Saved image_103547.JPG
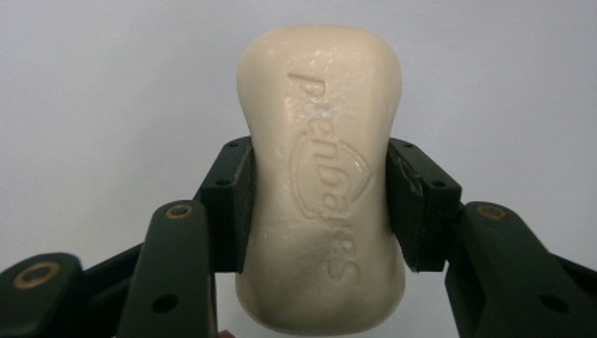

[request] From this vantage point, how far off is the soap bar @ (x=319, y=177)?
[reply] About 91mm
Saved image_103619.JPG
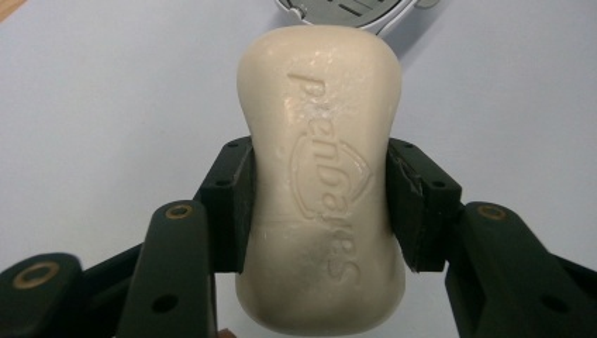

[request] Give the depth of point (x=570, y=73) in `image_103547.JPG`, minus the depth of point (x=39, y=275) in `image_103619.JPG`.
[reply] 140mm
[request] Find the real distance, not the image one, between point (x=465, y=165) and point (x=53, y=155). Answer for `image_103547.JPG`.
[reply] About 256mm
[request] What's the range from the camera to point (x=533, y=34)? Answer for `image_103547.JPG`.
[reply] About 199mm
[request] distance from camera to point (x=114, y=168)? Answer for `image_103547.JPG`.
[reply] About 188mm
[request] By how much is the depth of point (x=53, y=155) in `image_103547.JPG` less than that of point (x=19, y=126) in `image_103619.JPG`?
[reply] 29mm
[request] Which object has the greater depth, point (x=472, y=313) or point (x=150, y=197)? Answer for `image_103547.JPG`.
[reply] Point (x=150, y=197)
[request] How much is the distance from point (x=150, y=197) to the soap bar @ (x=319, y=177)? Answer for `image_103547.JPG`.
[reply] About 137mm
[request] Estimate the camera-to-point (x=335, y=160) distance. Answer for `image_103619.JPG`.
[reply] About 91mm
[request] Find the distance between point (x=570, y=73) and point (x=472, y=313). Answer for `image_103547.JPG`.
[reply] About 209mm
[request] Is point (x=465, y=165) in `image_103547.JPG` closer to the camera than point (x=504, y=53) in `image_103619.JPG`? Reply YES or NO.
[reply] YES
